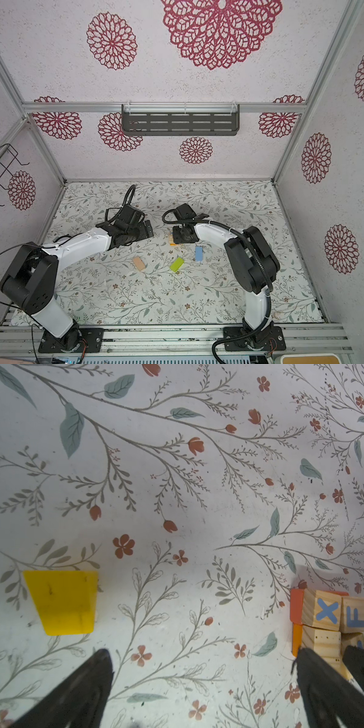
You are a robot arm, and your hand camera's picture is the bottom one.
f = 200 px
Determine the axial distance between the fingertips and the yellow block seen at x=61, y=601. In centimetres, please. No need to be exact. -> 4
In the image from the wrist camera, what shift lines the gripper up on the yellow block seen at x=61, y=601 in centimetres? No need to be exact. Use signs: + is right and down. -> [-9, 0]
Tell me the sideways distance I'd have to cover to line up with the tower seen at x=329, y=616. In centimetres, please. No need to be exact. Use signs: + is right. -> 11
